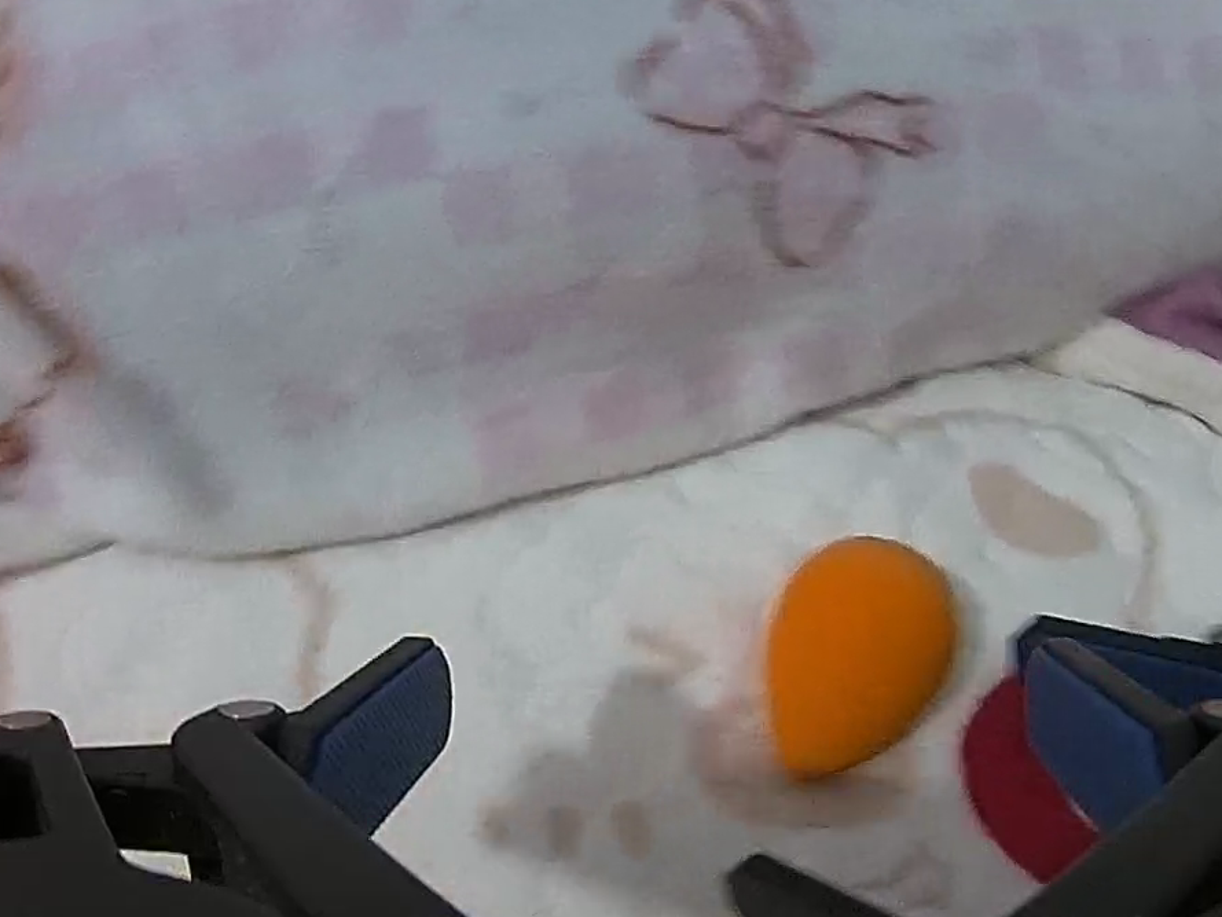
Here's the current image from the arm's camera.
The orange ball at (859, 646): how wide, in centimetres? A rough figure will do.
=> Roughly 4 cm.
